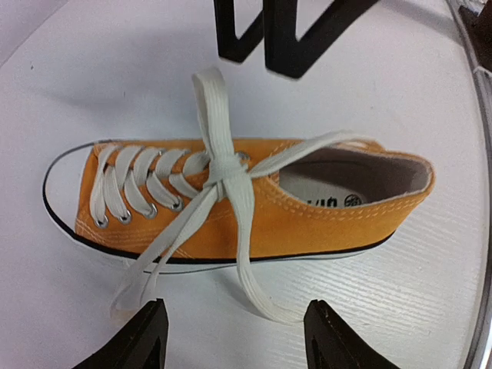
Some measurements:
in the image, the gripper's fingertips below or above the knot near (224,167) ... below
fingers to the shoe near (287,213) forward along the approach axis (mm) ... 46
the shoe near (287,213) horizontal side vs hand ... right
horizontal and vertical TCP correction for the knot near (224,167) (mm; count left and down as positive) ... +6, -45
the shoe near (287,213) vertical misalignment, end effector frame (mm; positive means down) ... -17
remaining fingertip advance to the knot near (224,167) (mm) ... 38
